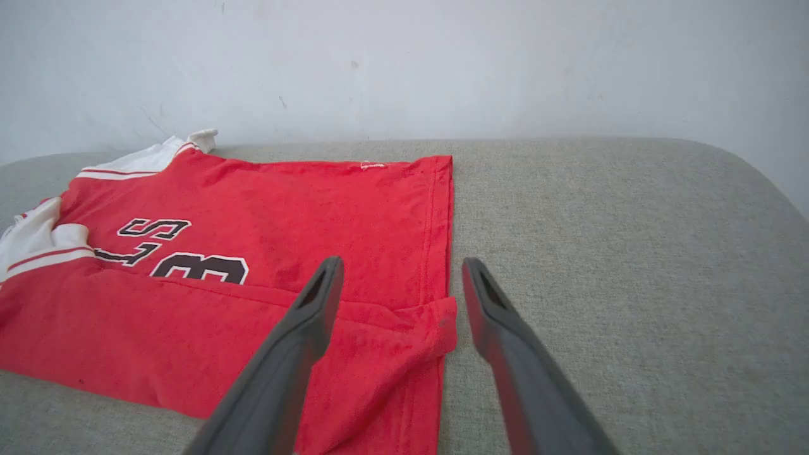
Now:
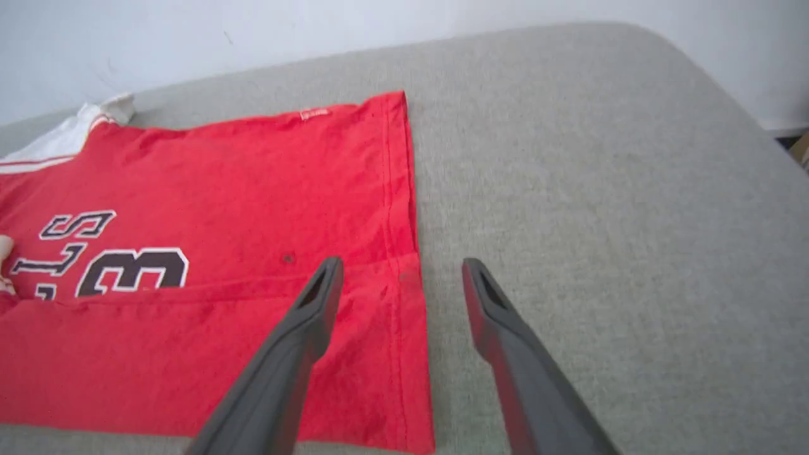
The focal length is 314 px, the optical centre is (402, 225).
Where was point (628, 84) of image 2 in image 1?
[734, 250]
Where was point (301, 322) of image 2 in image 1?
on the gripper
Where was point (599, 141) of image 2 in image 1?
[708, 342]
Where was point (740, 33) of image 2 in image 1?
out of view
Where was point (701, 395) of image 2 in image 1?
out of view
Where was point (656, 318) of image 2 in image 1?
out of view
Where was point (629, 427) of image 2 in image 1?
out of view
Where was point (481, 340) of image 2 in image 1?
on the gripper
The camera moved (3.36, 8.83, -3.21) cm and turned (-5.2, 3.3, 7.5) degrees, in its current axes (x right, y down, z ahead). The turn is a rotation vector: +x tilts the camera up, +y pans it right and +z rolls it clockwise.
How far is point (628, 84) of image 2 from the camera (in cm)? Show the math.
Match in image 1: (734, 250)
Lens distortion: too large to triangulate
Depth ≈ 26.2 cm
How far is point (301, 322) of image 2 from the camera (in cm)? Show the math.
Match in image 1: it moves with the camera, so can't triangulate
Depth ≈ 8.0 cm
